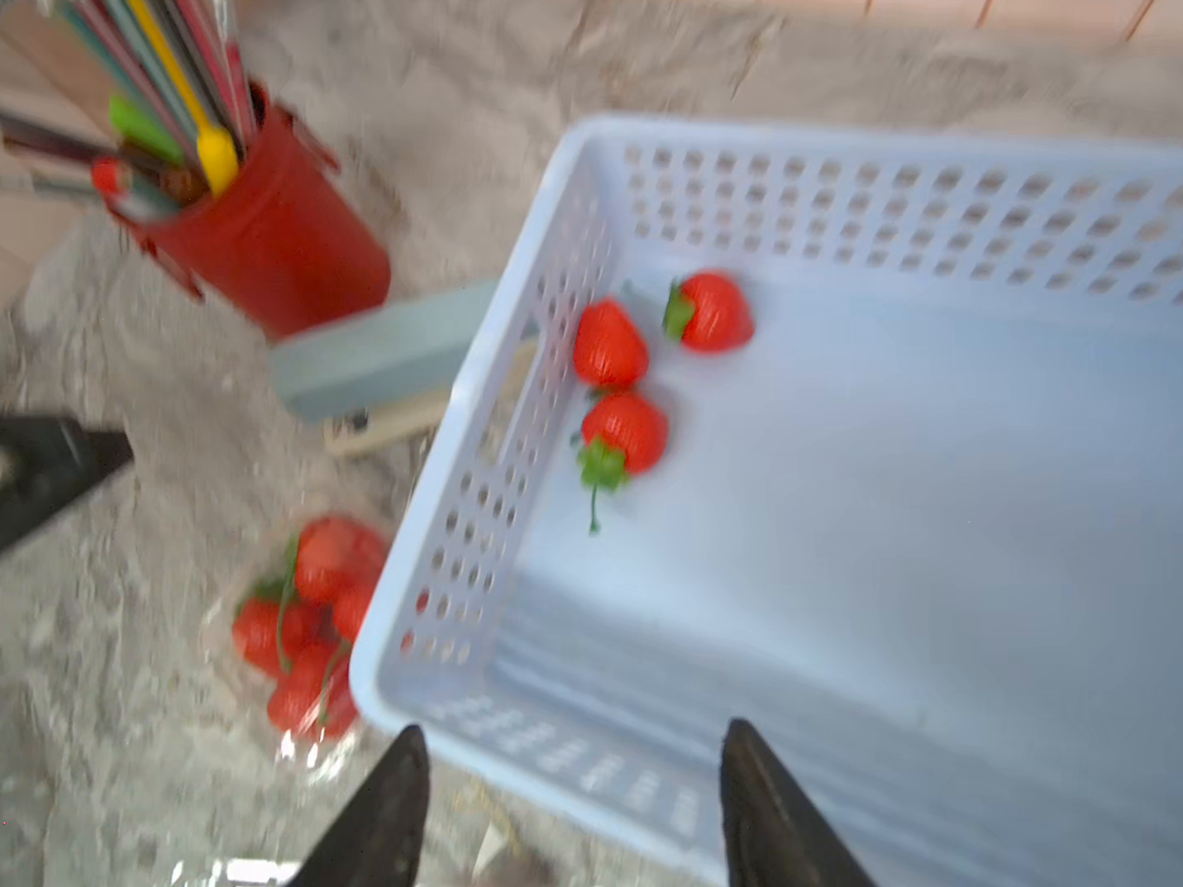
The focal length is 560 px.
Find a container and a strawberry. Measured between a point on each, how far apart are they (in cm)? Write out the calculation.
Container: at (278, 244), depth ≈ 29.0 cm
Strawberry: at (708, 319), depth ≈ 27.4 cm
Difference in the image plane ≈ 22.4 cm
Depth difference = 29.0 - 27.4 = 1.6 cm
Distance = √(difference in the image plane² + depth difference²) = √(22.4² + 1.6²) = 22.5 cm
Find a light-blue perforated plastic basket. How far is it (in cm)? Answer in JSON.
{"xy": [1011, 530], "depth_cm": 23.1}
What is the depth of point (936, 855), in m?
0.20
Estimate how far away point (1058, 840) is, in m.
0.20
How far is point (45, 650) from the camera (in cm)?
32.8
